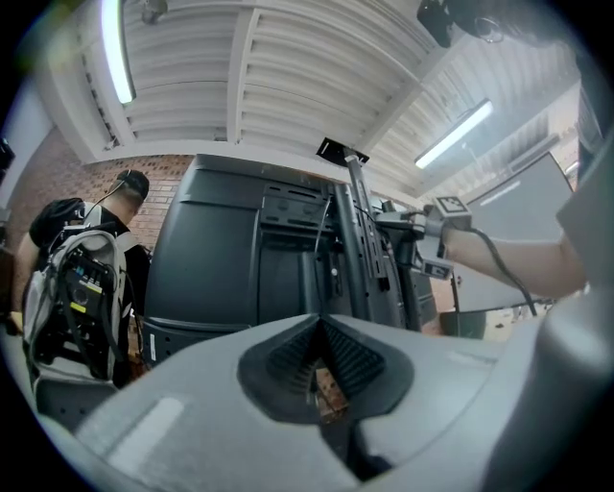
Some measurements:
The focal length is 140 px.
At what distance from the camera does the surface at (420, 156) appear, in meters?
1.289 m.
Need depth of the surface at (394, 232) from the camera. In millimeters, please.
About 292 mm.
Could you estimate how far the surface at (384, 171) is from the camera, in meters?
It's about 1.922 m away.
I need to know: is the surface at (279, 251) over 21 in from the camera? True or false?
False
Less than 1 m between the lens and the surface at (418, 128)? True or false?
False
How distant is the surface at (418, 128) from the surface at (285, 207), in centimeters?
roughly 206.8 cm
